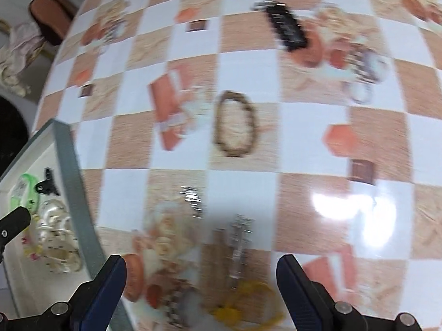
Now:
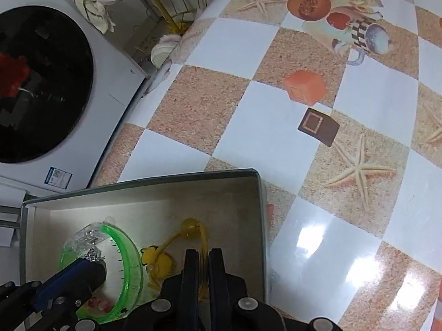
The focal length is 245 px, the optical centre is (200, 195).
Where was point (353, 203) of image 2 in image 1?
[101, 110]
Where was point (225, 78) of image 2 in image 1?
[57, 93]
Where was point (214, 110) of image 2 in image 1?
[55, 109]
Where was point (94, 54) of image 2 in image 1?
[23, 115]
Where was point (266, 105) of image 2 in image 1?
[70, 95]
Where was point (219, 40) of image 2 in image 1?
[55, 77]
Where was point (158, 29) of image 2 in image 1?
hidden
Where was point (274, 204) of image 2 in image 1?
[75, 129]
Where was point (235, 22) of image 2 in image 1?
[61, 64]
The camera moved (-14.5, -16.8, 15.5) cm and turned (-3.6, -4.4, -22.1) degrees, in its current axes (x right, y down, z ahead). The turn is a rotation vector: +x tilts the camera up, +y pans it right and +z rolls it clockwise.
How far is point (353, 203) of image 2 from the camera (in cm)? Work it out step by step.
Match in image 1: (101, 110)
Lens distortion: too large to triangulate
Depth by eye ≈ 12.7 cm
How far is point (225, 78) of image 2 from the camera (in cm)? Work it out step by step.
Match in image 1: (57, 93)
Lens distortion: too large to triangulate
Depth by eye ≈ 17.3 cm
